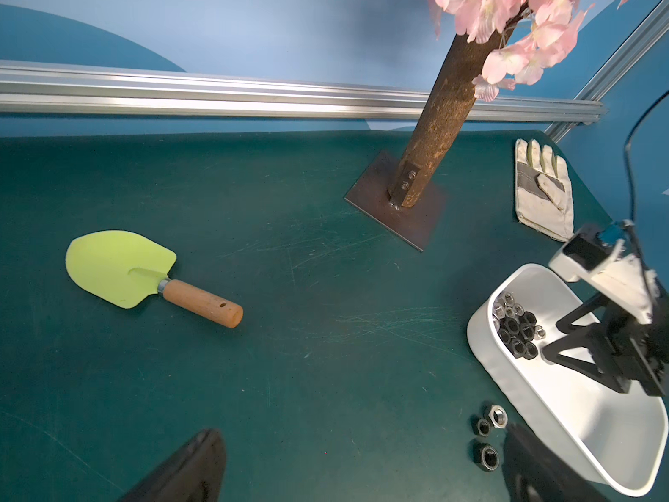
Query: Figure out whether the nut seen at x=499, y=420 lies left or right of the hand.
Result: Looks like right.
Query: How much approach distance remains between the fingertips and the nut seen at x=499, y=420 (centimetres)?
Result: Looks like 16.8 centimetres.
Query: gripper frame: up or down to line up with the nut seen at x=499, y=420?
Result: Move the gripper down.
